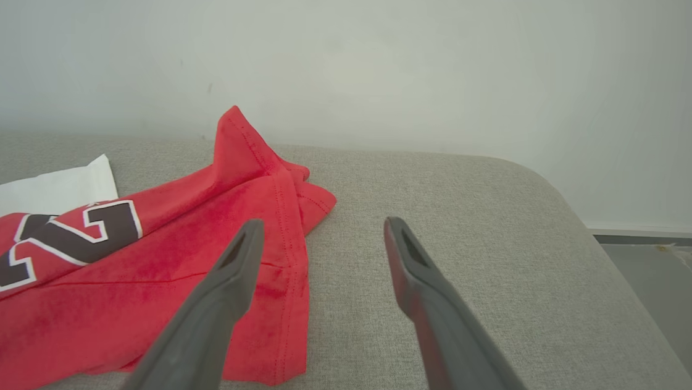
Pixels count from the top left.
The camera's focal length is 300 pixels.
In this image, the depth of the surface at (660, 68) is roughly 46.5 cm.
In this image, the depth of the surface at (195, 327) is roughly 6.3 cm.
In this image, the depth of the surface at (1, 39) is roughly 38.4 cm.
